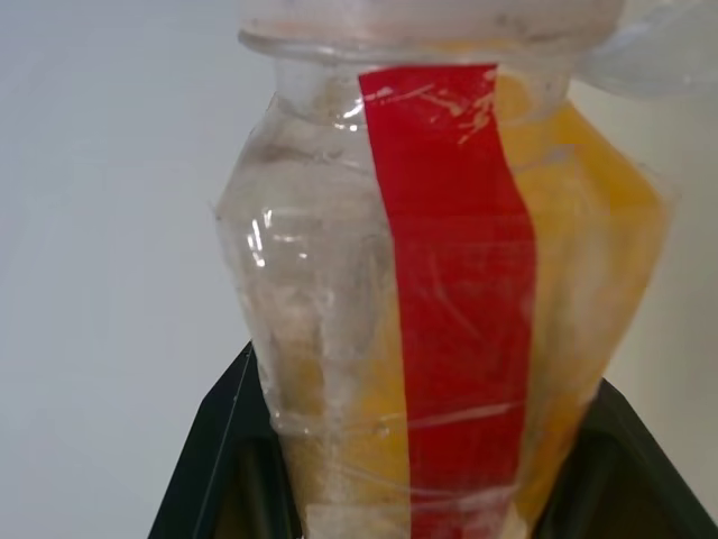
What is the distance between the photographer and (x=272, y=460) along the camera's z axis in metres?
0.061

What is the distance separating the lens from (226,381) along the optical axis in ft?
0.253

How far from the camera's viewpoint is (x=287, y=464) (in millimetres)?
63

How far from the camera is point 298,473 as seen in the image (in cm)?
6.2

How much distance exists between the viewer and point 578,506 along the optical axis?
0.221ft

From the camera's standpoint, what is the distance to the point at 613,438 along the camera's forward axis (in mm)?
64

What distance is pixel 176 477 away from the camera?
0.063m

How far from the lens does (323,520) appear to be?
0.216 feet
